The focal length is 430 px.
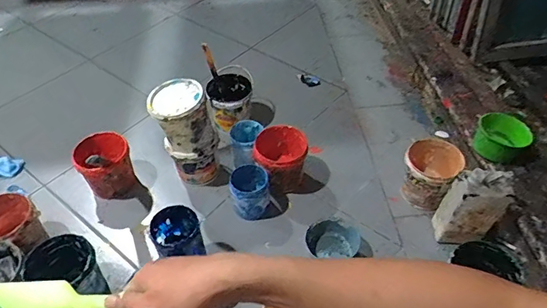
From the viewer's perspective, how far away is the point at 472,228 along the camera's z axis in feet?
2.849

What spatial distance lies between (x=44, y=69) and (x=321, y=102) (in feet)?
3.171

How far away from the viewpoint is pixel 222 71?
1174 mm

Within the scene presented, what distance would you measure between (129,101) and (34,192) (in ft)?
1.192

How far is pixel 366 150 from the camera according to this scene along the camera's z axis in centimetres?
116.0

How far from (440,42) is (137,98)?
90.1 centimetres

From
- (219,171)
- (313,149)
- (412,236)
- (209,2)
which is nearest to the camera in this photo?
(412,236)

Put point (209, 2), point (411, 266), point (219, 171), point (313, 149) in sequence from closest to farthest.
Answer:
point (411, 266) → point (219, 171) → point (313, 149) → point (209, 2)

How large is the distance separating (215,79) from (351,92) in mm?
428

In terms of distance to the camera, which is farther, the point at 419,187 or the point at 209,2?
the point at 209,2

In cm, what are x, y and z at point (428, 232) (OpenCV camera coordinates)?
(34.2, 17.4, 94.4)

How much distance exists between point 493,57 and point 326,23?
60.5 cm

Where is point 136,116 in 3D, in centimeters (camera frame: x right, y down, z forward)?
(-40.5, -11.2, 126.9)

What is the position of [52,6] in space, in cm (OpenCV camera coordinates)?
(-96.3, -64.2, 186.6)

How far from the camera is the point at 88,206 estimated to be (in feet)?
3.447

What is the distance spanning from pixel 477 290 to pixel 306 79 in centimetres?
108.2

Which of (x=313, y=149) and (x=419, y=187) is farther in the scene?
(x=313, y=149)

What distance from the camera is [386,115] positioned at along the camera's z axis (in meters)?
1.226

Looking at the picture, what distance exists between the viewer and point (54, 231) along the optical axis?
1.014 metres

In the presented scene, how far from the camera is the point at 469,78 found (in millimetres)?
1176

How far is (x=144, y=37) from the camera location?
5.007 ft

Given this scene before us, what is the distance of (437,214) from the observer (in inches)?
35.23

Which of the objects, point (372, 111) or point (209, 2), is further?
point (209, 2)
